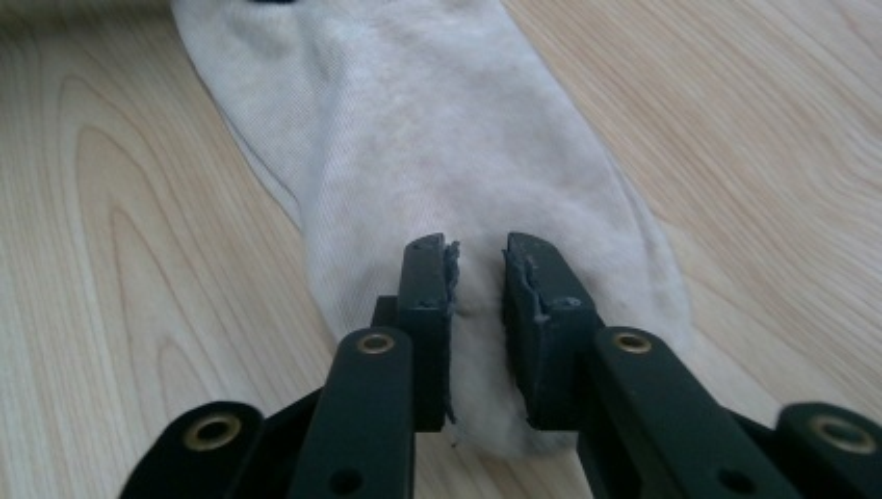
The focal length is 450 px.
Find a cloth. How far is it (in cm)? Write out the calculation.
Pixel: (412, 129)
Edge pixels: (309, 269), (562, 91)
Size in pixels = √((562 − 309)² + (269 − 91)²) = 309 px
Actual size ≈ 8.3 cm
Distance = focal length × actual size / size in pixels = 450 × 8.3 / 309 = 12.1 cm
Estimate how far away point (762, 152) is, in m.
0.125
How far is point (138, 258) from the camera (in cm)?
13.3
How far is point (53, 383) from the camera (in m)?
0.121
